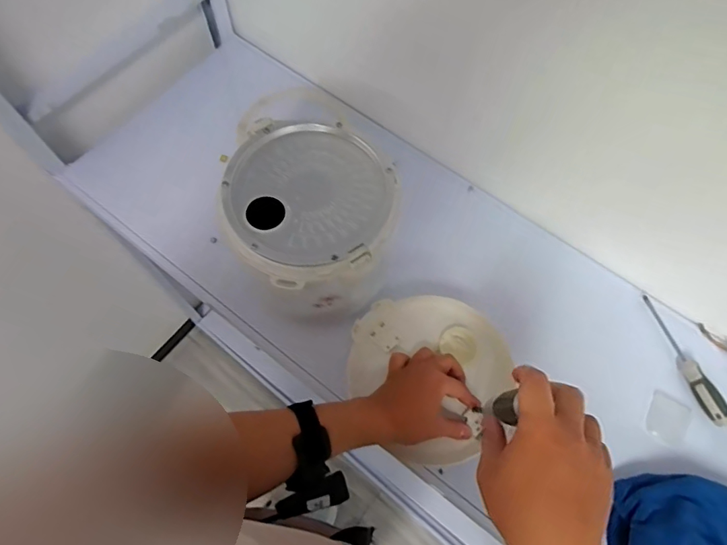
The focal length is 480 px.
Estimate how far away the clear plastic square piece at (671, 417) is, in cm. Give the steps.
Endpoints: (675, 398), (660, 440)
True size ≈ 5.9 cm
Apparent size = √((675 - 660)² + (440 - 398)²) = 45 px
Depth = focal length · true size / apparent size = 480 · 5.9 / 45 = 62.9 cm
